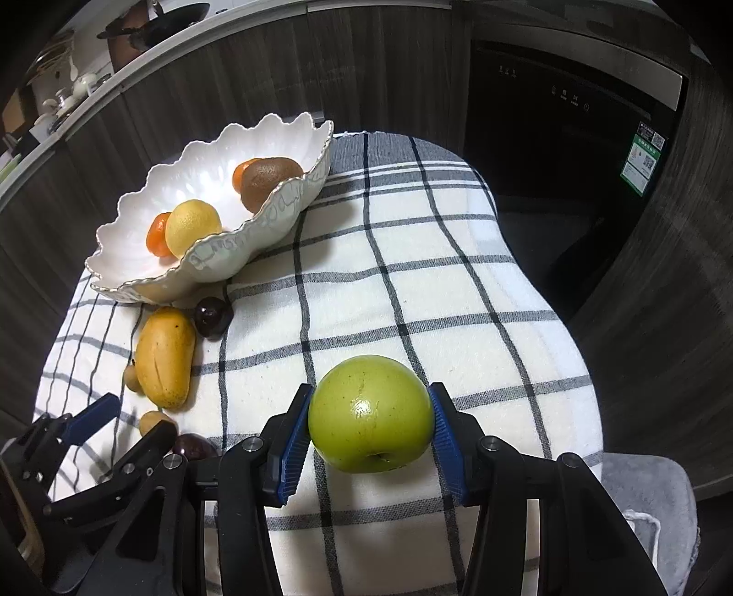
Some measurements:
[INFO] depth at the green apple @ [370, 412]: 8.6 centimeters.
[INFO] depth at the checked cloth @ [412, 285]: 19.6 centimeters.
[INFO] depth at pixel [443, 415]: 9.0 centimeters.
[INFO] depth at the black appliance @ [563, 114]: 49.7 centimeters.
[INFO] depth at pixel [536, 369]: 15.2 centimeters.
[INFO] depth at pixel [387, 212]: 24.5 centimeters.
